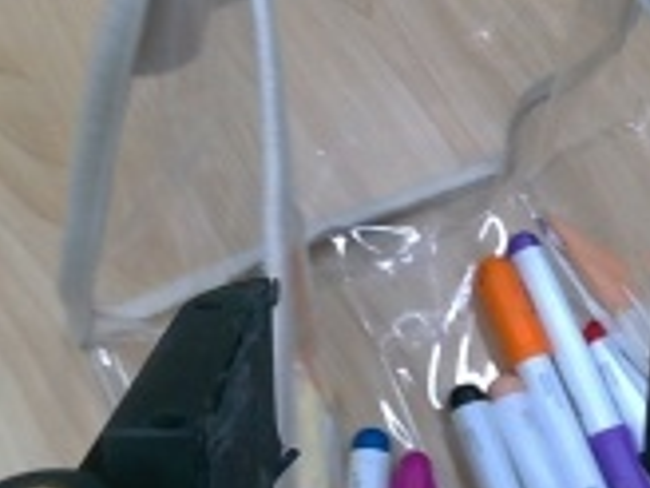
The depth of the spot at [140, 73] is eight inches.
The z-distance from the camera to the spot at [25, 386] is thirteen inches.
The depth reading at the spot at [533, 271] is thirteen inches.
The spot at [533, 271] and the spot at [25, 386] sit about eight inches from each other.
